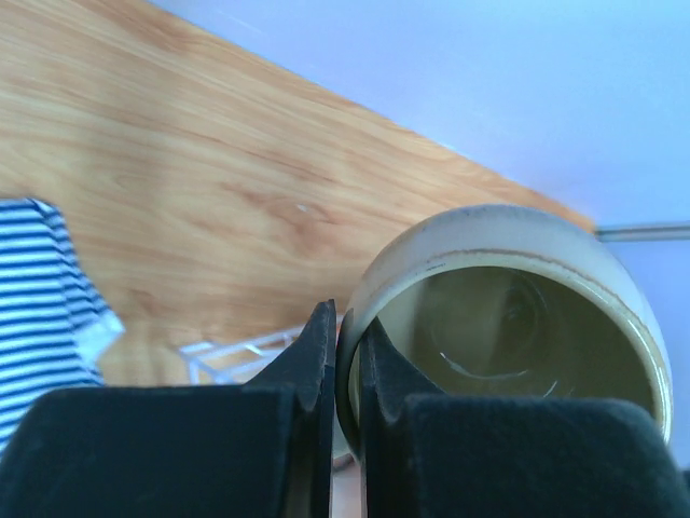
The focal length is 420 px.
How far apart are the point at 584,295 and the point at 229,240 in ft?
1.073

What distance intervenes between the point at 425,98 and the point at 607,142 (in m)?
0.234

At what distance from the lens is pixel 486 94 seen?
1.380 ft

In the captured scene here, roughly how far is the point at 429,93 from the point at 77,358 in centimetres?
39.2

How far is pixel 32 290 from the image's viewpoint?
0.278 meters

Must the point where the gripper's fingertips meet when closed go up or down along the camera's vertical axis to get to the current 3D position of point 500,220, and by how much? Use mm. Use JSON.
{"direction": "up", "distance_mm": 30}

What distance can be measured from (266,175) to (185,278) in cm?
12.3

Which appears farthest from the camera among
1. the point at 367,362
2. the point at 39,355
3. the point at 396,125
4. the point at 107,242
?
the point at 396,125

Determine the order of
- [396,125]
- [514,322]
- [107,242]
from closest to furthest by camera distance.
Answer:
[514,322] < [107,242] < [396,125]

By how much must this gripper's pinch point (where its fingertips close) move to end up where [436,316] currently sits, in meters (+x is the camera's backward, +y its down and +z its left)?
(-0.009, 0.002, -0.033)

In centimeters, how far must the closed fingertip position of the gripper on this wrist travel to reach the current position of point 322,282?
29.4

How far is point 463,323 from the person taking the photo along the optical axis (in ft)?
0.521

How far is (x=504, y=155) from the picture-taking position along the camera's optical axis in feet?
1.877

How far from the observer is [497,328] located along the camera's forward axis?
0.157 metres

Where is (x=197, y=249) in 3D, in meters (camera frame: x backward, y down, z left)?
(-0.362, -0.011, 0.132)

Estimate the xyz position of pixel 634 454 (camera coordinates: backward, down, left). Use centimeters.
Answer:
(-3.1, 1.4, -2.1)

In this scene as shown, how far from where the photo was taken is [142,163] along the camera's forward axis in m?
0.334

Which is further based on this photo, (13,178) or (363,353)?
(13,178)

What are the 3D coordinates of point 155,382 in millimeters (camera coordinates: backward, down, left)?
(-341, 98, 160)

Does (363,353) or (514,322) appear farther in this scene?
(514,322)

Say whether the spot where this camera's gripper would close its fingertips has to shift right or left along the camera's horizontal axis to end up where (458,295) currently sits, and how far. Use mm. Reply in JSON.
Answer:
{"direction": "right", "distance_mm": 40}

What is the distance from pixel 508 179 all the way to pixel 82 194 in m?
0.569

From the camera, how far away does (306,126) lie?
0.429 metres

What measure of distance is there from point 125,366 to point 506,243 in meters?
0.323

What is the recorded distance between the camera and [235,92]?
0.382 metres

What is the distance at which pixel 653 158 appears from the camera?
0.521 metres
